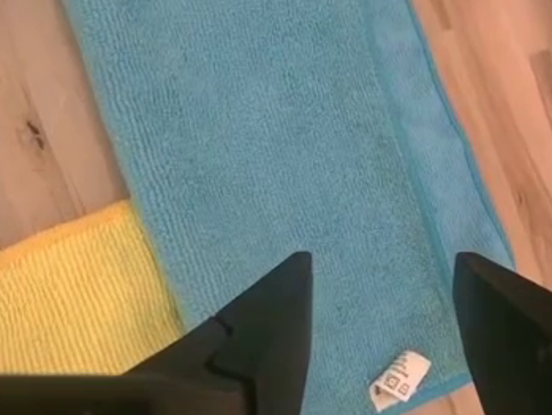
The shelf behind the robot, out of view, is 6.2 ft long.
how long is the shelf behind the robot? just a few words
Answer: 6.2 ft long
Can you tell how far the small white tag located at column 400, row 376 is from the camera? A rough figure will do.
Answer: 0.22 m.
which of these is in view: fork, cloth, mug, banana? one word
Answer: cloth
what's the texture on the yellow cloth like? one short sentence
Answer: It has a ribbed texture with raised lines running across it.
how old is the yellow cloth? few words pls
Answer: can't tell from a photo
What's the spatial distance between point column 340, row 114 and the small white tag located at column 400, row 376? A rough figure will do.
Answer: 0.12 m.
